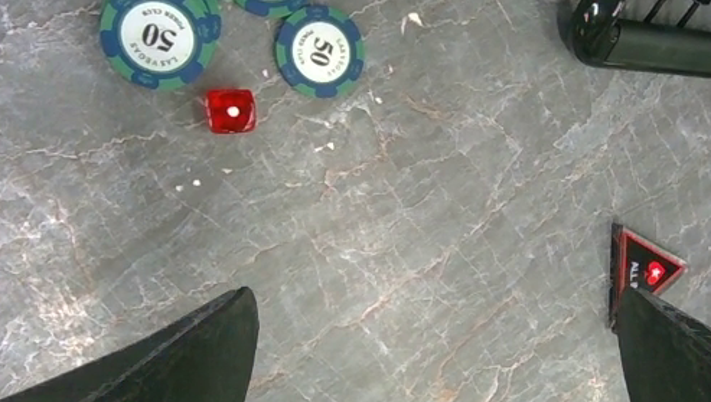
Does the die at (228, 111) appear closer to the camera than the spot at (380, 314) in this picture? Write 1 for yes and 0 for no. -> 1
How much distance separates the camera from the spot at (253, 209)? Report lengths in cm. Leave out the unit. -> 28.8
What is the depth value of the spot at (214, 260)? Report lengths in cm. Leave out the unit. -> 28.6
